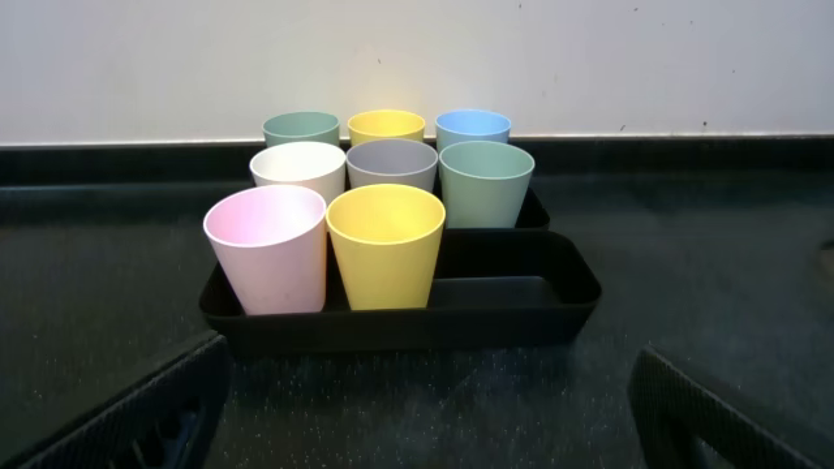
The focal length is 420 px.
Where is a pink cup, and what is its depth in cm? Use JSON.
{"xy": [265, 226], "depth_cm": 28.9}
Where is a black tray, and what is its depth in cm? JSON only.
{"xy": [516, 291], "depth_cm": 33.1}
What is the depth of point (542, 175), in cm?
49.9
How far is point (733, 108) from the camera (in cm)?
49.1
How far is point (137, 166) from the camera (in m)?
0.47
